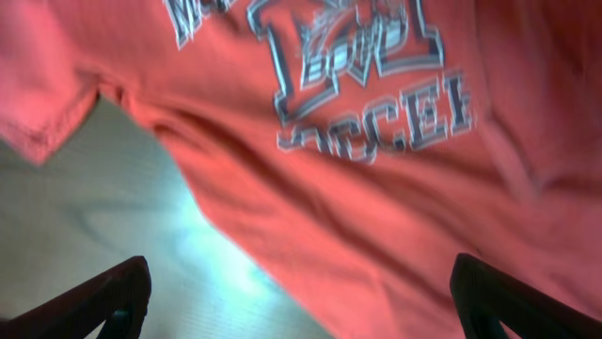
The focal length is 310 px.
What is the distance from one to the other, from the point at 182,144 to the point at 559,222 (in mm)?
363

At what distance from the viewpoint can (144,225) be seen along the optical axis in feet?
0.991

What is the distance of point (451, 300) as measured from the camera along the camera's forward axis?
1.024 ft

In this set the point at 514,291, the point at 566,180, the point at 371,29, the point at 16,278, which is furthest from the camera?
the point at 16,278

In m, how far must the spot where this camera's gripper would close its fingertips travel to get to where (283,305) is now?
0.250

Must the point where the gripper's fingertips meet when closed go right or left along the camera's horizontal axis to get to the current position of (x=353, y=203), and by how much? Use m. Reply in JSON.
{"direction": "right", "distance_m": 0.052}

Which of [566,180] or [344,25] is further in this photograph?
[566,180]

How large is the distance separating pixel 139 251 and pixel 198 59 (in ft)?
0.655

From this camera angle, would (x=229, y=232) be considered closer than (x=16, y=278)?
Yes

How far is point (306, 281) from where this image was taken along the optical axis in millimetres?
311

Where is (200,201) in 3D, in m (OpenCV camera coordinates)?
(-0.094, 0.032, 0.293)

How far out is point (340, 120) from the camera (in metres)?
0.271

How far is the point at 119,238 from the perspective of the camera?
30.7 centimetres

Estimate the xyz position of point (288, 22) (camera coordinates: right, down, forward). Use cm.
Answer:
(-0.8, -12.2, 25.4)

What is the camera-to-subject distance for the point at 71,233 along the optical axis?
0.307 meters

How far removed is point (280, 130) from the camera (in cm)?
27.5

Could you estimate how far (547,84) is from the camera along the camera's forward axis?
259 mm

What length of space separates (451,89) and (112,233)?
349mm

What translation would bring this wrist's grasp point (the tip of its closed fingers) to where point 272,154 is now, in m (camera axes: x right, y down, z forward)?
(-0.023, -0.047, 0.186)

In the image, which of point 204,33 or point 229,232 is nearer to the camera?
point 204,33

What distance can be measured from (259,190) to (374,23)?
6.98 inches

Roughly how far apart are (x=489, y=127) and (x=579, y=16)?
10.7 cm

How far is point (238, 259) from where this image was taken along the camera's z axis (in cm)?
30.8

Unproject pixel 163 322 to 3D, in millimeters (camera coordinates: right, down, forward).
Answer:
(-147, 168, 329)

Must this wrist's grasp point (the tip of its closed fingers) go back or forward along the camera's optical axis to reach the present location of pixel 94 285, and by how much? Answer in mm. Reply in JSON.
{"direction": "back", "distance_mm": 20}

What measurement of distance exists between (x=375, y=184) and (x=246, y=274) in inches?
6.23

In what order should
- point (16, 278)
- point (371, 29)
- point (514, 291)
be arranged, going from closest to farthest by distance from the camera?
point (514, 291) → point (371, 29) → point (16, 278)
